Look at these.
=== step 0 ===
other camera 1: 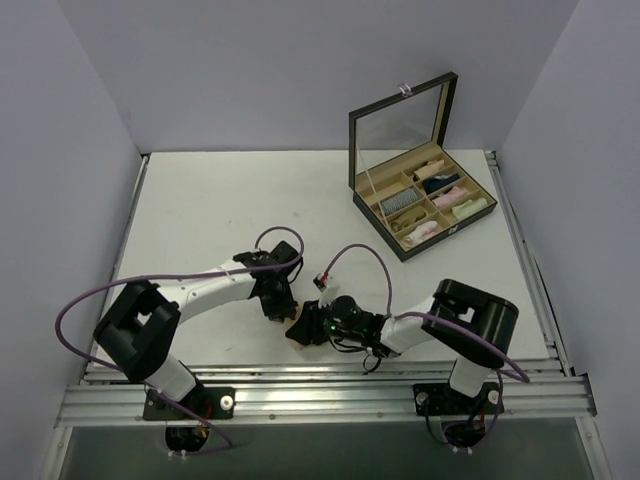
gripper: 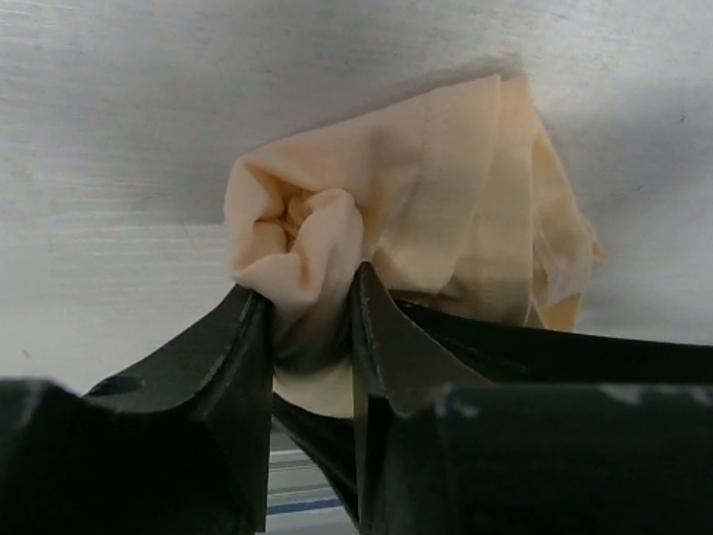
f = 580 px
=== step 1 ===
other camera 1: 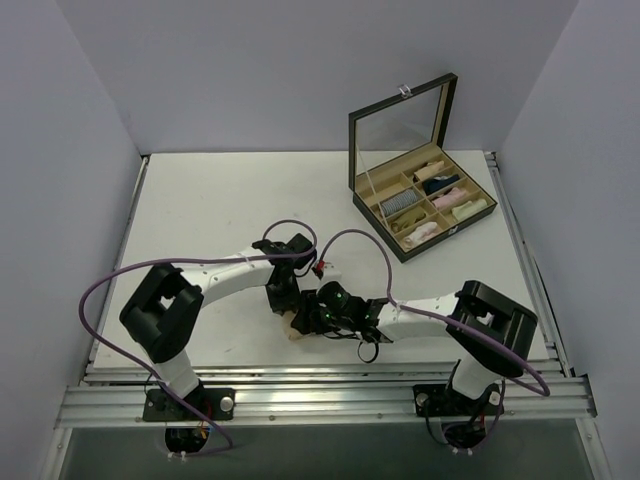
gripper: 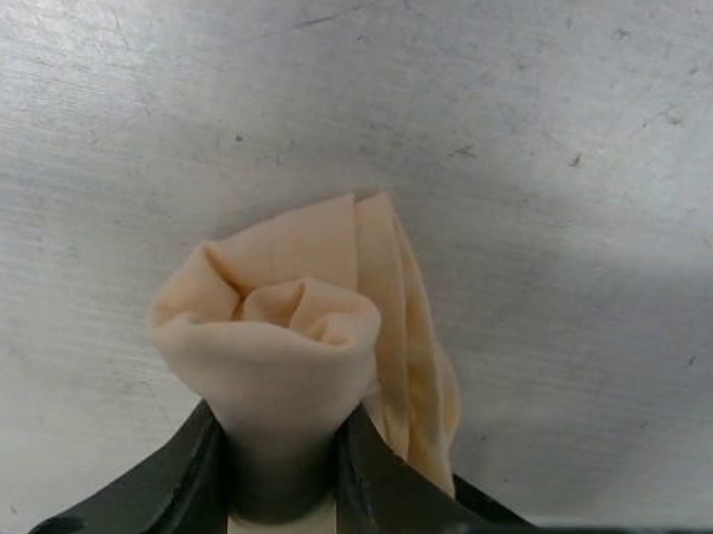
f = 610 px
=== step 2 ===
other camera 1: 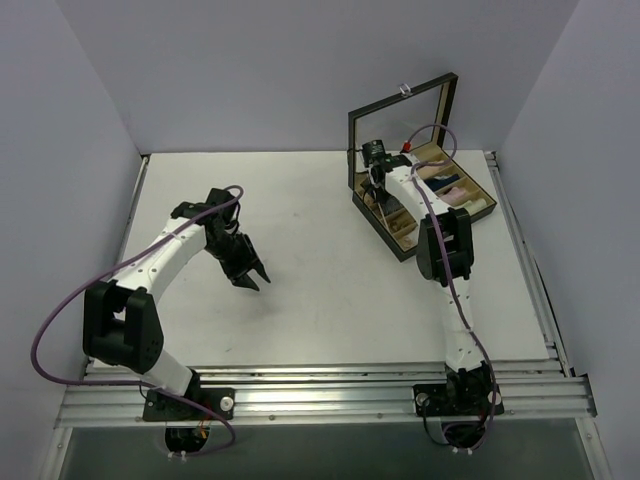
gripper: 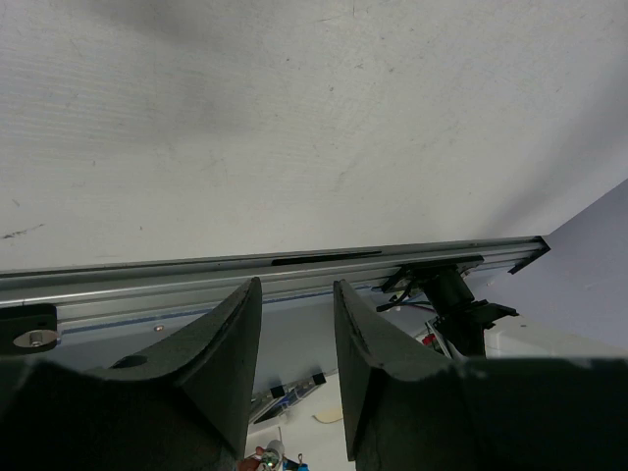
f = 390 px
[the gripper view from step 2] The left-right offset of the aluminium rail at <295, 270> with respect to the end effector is 0.015 meters left.
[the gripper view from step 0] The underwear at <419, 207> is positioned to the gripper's right.
